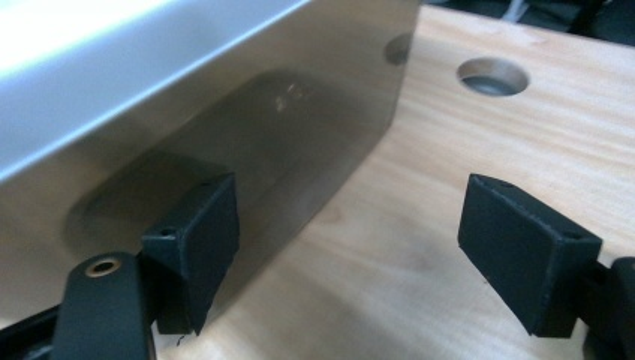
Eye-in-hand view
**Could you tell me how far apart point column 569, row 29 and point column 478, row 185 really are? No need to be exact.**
80 cm

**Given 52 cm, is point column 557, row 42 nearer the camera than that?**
Yep

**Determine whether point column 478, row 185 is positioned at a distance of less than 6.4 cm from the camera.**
Nope

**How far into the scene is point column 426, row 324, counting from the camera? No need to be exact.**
14 cm

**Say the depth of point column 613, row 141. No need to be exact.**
19 cm

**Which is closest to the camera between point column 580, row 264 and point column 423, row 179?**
Point column 580, row 264

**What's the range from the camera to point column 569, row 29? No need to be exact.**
66 cm

